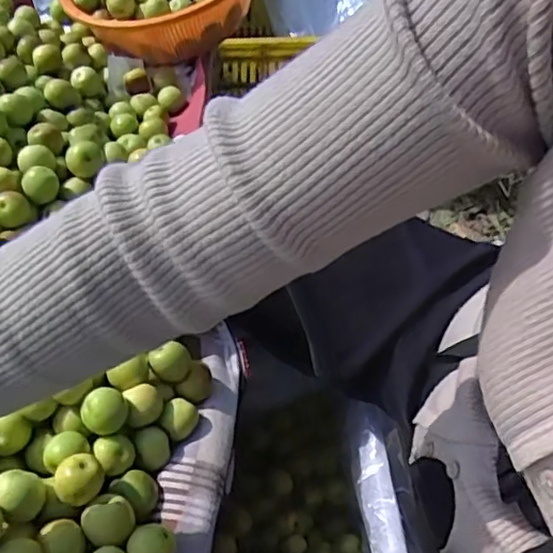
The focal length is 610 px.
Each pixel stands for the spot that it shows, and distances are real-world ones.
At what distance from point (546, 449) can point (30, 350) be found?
0.225 m

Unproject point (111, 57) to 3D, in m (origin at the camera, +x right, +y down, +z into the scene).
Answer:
(-0.206, -0.272, 0.771)

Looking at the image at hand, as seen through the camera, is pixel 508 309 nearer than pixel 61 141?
Yes

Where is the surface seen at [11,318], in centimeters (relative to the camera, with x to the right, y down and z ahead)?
(-12.2, 1.9, 27.7)

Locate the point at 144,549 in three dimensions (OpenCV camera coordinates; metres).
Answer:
(-0.088, 0.182, 0.399)

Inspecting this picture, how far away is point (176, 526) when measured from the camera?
1.415ft

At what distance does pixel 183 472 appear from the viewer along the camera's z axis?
46.1 cm

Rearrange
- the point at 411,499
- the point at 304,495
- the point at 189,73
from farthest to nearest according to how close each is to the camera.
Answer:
1. the point at 189,73
2. the point at 304,495
3. the point at 411,499

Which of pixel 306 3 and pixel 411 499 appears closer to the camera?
pixel 411 499

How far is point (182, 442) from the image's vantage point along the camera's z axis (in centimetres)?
48.1

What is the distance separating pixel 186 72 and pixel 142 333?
60.4 centimetres

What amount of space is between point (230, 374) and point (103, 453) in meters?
0.146

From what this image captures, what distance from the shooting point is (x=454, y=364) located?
1.462 ft

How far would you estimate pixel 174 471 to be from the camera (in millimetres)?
461

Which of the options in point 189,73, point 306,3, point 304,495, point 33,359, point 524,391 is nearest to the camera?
point 524,391

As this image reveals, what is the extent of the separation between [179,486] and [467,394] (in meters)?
0.218

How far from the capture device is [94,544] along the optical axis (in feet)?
1.299

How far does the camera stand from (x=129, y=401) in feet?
1.482

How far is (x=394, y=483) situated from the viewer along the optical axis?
63.4cm

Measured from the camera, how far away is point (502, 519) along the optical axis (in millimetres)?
353

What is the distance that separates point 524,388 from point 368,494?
41.3 cm

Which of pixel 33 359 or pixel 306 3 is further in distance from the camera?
pixel 306 3

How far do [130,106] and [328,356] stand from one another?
0.398m
